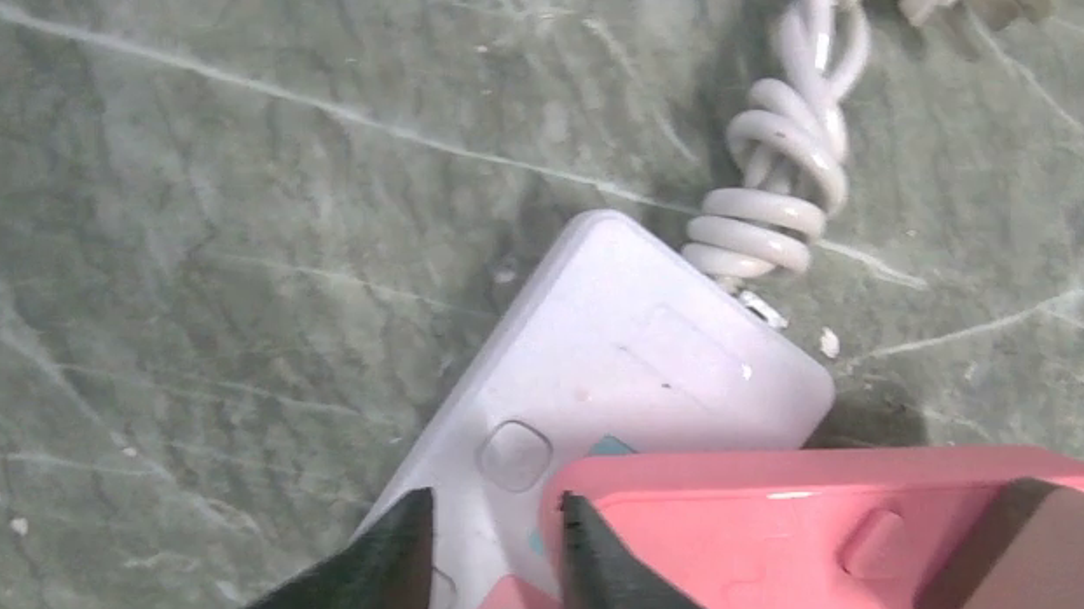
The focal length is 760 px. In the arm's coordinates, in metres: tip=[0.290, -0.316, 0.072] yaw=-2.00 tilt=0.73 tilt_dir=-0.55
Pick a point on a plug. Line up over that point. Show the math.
Plug: at (1070, 580)
Going straight down, the gripper lands at: (488, 472)
Offset right in the image ~ 0.104 m
Offset up in the image ~ -0.009 m
Image right, in the arm's axes = (cos(yaw), sin(yaw)) = (cos(-2.00), sin(-2.00)) = (-0.416, -0.909)
Image up, in the arm's axes = (-sin(yaw), cos(yaw)) = (0.909, -0.416)
Move = offset right * image right + offset up * image up = 0.104 * (-0.416, -0.909) + (-0.009) * (0.909, -0.416) = (-0.051, -0.091) m
Goal = tip + move = (0.290, -0.316) + (-0.051, -0.091) = (0.239, -0.407) m
Distance to move = sqrt((-0.051)**2 + (-0.091)**2) = 0.104 m
Lined up to begin with (within 0.02 m)? 0.104 >= 0.02, so no
